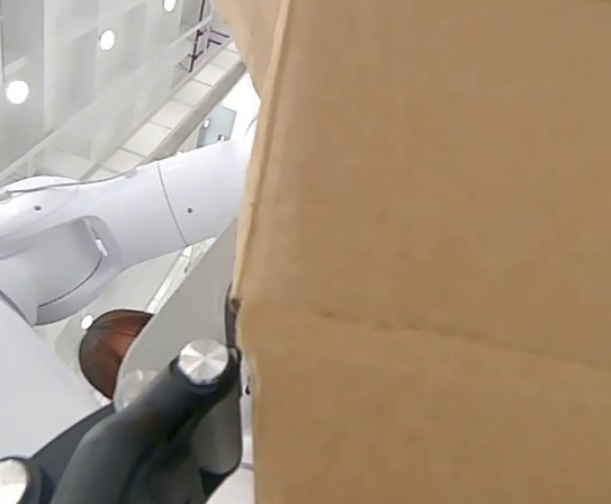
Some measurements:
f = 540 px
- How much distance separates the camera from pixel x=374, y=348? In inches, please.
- ~2.5in
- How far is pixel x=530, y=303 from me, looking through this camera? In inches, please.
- ~2.6in
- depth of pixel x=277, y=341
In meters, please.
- ~0.063m
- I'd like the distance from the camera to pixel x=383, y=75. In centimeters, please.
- ~8.3cm
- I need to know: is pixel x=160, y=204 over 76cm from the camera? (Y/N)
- N
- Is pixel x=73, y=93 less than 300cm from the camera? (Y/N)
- N
